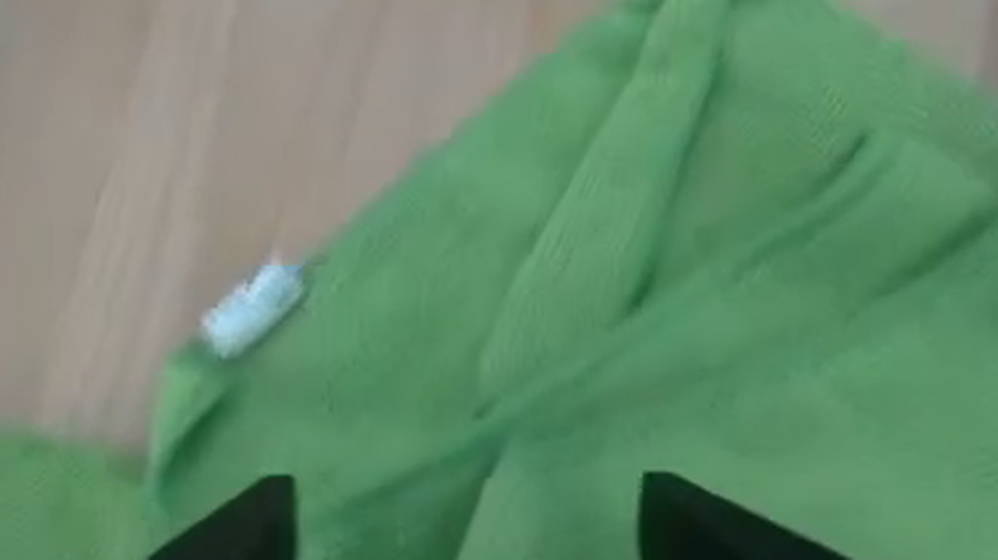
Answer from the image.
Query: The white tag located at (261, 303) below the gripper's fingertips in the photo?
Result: No.
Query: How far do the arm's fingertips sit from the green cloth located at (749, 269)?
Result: It's 8.4 cm.
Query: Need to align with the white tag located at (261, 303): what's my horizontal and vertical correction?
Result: Slide 3.9 cm left and 0.5 cm up.
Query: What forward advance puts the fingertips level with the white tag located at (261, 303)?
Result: Still 8.2 cm.
